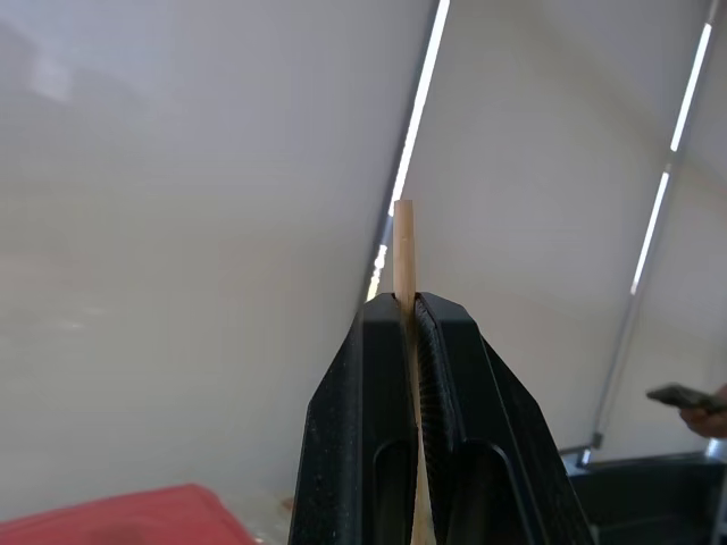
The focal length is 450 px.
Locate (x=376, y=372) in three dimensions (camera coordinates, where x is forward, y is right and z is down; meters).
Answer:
(0.067, 0.002, 0.015)

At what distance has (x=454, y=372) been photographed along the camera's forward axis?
2.68 inches

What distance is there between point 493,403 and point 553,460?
0.035ft

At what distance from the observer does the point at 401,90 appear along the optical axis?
2.845 feet

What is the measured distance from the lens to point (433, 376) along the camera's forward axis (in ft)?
0.240

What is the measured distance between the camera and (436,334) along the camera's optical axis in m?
0.077

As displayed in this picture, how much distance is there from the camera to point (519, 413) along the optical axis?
6.5cm

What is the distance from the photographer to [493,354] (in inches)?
2.84

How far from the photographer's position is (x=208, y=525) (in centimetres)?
44.0

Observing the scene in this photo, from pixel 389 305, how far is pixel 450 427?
0.030 m

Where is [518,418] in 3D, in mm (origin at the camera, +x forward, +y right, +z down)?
(64, 22, 20)

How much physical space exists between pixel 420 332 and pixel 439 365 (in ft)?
0.054

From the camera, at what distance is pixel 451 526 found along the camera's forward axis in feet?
0.214

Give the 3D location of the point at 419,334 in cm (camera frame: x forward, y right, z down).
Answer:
(8.9, 1.1, 1.2)

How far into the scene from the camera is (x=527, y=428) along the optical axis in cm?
6.3
